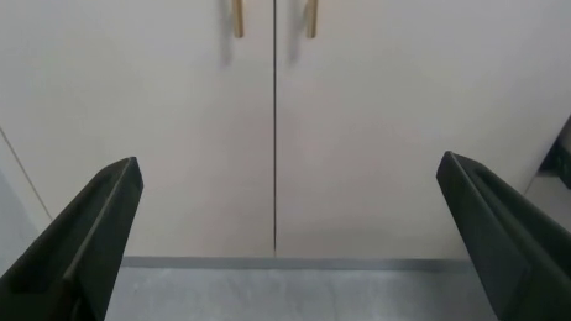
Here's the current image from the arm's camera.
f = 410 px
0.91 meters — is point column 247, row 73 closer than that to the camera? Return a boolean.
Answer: true
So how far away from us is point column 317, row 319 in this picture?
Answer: It's roughly 0.775 meters from the lens.
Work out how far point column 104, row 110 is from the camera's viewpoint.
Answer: It's 0.541 meters away.
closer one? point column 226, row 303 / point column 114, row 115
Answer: That would be point column 114, row 115.
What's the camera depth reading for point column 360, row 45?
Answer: 0.485 meters or so.
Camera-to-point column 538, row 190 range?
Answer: It's 0.646 meters away.
